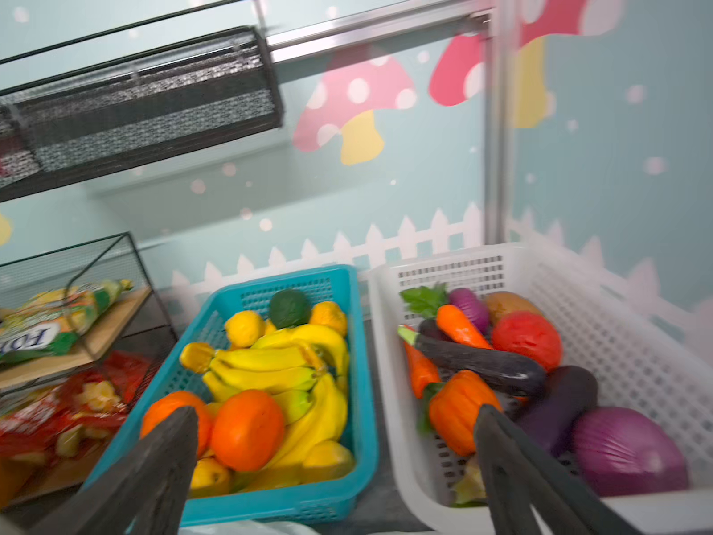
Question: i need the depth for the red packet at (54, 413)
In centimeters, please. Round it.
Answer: 33cm, roughly.

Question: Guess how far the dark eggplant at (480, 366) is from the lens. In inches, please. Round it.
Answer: 14in, roughly.

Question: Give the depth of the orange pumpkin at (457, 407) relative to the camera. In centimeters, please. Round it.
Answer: It's about 31cm away.

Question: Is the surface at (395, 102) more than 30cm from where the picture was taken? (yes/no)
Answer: yes

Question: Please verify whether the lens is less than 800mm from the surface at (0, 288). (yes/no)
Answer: yes

